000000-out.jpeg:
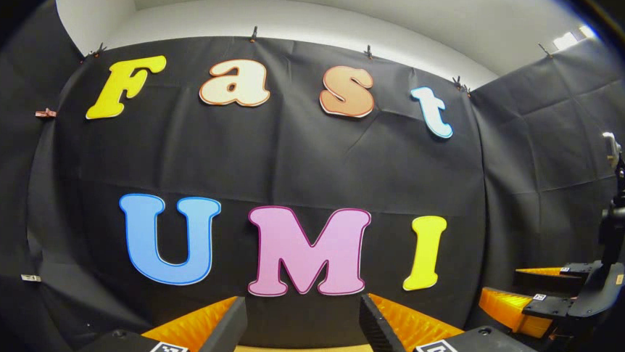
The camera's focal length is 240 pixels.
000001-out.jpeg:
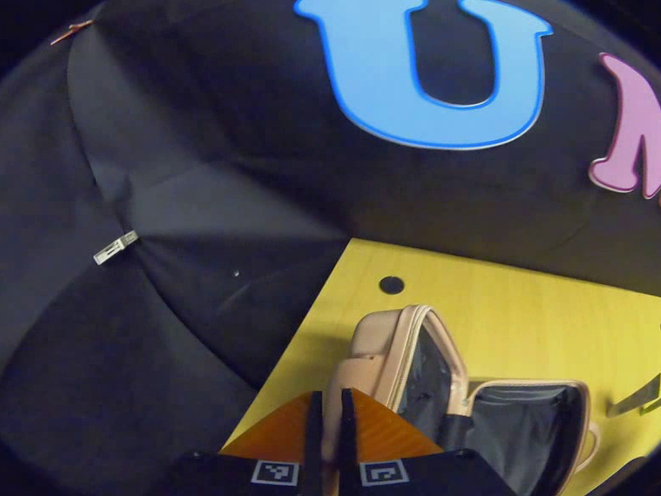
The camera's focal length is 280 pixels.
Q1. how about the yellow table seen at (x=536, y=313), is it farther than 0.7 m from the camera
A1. No.

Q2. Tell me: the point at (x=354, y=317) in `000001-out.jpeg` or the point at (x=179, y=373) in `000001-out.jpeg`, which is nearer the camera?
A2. point at (x=354, y=317) in `000001-out.jpeg`

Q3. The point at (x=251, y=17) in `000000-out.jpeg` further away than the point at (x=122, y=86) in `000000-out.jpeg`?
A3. Yes.

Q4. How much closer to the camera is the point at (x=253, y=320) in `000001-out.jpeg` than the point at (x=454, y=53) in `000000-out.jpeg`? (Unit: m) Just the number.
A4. 1.095

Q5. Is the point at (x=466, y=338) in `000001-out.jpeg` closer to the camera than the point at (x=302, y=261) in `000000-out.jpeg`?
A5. Yes.

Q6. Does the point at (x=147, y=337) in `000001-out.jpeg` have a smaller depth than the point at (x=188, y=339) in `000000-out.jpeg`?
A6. No.

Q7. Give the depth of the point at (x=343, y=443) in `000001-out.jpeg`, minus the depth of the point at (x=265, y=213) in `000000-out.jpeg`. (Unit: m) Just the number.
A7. -0.498

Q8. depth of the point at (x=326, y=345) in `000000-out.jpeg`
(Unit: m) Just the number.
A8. 0.550

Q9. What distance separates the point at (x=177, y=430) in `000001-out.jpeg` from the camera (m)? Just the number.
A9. 0.467

